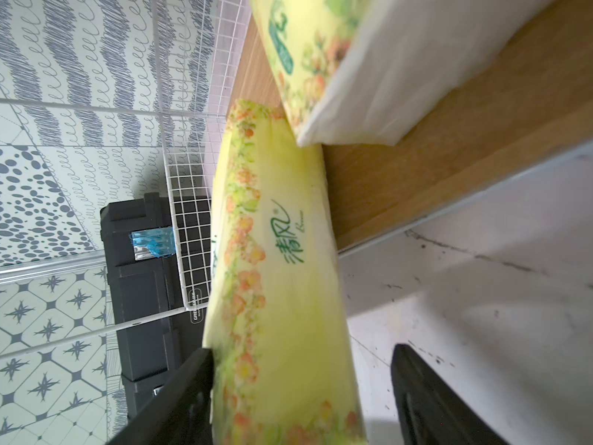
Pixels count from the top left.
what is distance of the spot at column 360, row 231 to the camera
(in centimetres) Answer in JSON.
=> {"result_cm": 11.9}
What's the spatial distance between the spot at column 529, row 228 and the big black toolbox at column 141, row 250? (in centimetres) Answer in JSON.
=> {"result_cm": 48.8}
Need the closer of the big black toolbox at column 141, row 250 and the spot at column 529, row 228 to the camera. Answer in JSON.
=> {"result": "spot at column 529, row 228"}
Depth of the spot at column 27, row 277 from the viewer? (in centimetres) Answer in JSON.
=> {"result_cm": 65.8}
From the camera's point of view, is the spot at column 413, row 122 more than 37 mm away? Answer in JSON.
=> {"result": true}
